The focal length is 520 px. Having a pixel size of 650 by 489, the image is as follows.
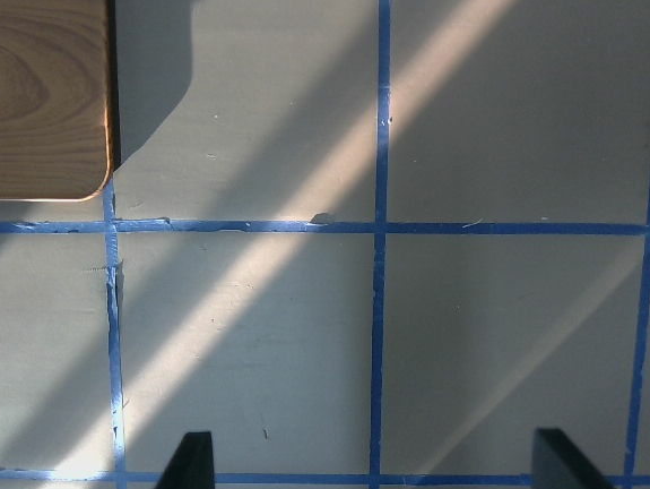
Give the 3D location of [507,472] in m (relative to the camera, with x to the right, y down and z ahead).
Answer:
(0.172, 0.215, 0.489)

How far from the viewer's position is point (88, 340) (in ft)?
1.576

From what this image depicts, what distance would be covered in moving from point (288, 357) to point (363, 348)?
6.9cm

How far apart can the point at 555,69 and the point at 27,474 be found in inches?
23.95

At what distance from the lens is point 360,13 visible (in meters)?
0.445

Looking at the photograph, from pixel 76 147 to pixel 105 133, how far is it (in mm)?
29

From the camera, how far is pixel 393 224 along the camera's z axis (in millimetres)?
464

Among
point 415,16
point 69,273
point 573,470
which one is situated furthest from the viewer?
point 69,273

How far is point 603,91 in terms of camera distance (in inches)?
17.65

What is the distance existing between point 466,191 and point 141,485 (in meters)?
0.408

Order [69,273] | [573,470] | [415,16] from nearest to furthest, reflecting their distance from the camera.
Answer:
[573,470] → [415,16] → [69,273]

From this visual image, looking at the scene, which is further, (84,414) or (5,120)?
(84,414)

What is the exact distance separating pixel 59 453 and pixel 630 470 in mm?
540

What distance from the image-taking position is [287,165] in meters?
0.460

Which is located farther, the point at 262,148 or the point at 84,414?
the point at 84,414

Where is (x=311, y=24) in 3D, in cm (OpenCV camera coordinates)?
(-1.1, -18.7, 44.6)

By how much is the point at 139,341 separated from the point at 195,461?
380 millimetres

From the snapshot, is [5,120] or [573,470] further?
[5,120]

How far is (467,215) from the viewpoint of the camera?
1.516ft

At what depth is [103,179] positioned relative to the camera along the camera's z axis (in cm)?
45.5

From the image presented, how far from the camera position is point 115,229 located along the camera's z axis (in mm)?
469

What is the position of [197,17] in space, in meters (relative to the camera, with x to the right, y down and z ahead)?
(-0.108, -0.192, 0.447)

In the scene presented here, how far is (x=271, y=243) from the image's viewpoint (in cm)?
46.8
